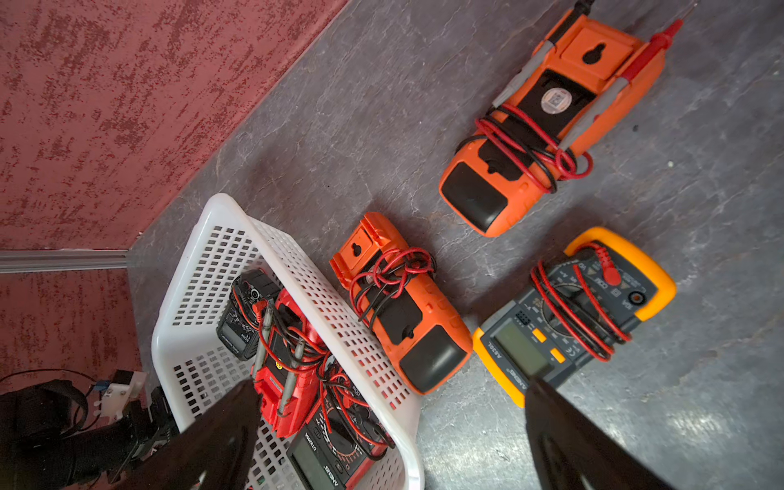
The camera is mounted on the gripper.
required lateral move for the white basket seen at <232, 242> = left
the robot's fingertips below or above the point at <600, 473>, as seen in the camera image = above
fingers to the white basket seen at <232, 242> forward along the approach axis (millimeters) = 261
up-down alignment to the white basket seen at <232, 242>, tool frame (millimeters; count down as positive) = 78
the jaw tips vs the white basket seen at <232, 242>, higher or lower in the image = lower
